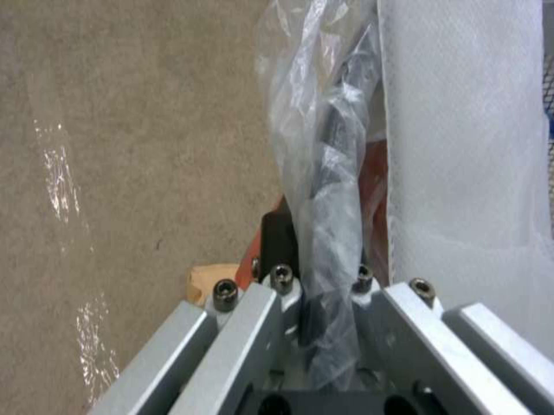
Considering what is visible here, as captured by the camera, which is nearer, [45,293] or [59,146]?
[45,293]

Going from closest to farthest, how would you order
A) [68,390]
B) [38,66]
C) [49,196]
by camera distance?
[68,390] → [49,196] → [38,66]

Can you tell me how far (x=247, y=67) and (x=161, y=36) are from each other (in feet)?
0.612

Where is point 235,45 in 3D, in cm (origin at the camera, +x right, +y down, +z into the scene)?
(-9.4, -27.4, 64.8)

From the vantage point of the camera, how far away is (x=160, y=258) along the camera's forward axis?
447mm

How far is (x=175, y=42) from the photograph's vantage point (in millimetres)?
602

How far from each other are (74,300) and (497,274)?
0.472 m

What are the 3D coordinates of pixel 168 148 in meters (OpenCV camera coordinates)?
(-0.199, -0.078, 0.516)

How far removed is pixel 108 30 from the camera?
0.562m

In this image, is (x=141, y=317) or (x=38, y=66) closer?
(x=141, y=317)

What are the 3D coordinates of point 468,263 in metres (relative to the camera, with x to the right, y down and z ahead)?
(0.071, 0.016, 0.105)

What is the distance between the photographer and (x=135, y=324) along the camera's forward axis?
40.6cm

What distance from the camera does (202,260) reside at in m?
0.466

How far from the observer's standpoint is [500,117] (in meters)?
0.102

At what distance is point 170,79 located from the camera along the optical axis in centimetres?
56.7

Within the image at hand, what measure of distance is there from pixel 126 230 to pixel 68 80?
0.246 meters

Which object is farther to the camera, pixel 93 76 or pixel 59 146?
pixel 93 76

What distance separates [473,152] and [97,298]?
1.506 feet

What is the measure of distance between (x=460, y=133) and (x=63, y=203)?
1.686ft

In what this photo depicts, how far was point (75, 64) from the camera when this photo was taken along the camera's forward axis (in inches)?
20.31

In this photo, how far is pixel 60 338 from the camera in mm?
373

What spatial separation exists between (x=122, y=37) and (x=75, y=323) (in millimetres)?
419

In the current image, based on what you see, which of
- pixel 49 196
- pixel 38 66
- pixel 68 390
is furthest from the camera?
pixel 38 66
